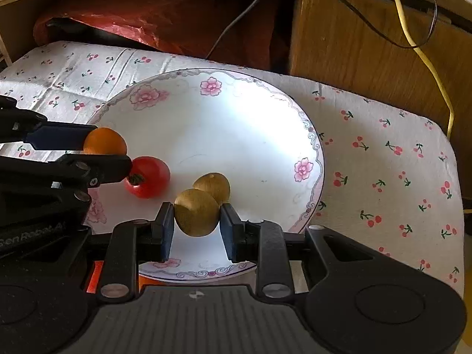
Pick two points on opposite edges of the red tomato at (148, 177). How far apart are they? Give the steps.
Physical size ≈ 3.1 cm
Edge pixels: (140, 198), (156, 158)
Size in pixels = √((156 − 140)² + (198 − 158)²) = 43 px
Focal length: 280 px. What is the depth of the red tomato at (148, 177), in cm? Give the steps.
Distance = focal length × physical size / size in pixels = 280 × 3.1 / 43 = 20.2 cm
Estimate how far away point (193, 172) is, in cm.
21.3
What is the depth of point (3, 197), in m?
0.081
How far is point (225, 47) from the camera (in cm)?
35.3
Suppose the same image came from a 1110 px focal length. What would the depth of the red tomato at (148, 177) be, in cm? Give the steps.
Distance = focal length × physical size / size in pixels = 1110 × 3.1 / 43 = 80.0 cm
